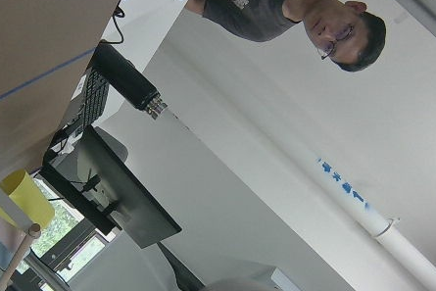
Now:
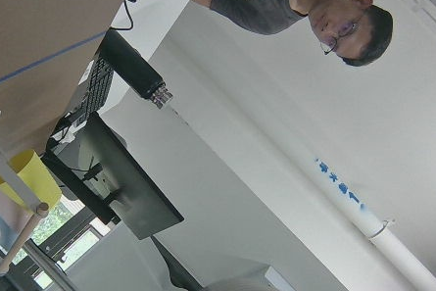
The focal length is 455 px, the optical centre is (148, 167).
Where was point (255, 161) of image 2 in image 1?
[257, 163]
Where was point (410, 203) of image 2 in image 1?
[415, 200]
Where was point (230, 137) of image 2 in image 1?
[232, 140]
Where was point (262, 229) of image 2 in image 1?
[266, 232]
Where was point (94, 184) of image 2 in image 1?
[94, 195]
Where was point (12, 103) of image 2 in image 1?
[3, 124]
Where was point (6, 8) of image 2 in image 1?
out of view
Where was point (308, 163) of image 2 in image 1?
[310, 163]
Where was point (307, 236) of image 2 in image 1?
[311, 237]
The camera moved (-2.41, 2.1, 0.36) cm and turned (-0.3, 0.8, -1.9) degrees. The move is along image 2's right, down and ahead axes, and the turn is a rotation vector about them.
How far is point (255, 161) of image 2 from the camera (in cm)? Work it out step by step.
Same point in image 1: (257, 163)
Lens distortion: small
Without the rotation = (257, 163) rotated by (0.3, -0.8, 1.9) degrees = (250, 164)
Parallax in x = 250 - 255 = -5 px, too small to triangulate
Estimated depth: about 253.5 cm
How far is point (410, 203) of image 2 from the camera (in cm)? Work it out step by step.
Same point in image 1: (415, 200)
Lens distortion: small
Without the rotation = (415, 200) rotated by (0.3, -0.8, 1.9) degrees = (405, 206)
Parallax in x = 405 - 410 = -5 px, too small to triangulate
Estimated depth: about 269.2 cm
